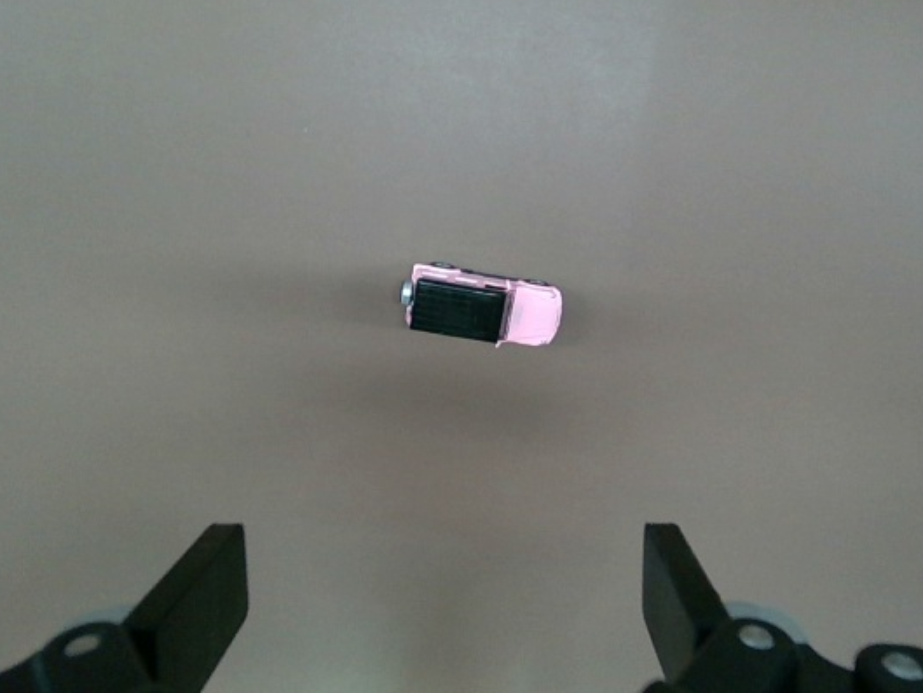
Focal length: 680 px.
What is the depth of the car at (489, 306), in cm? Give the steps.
Actual size ≈ 12.8 cm
Edges: (402, 291), (558, 319)
Size in pixels = √((558 - 402)² + (319 - 291)²) = 158 px
Depth = focal length · actual size / size in pixels = 680 · 12.8 / 158 = 55.1 cm
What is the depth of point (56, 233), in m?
0.56
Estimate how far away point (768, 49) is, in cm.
55.0
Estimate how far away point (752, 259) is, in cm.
58.0
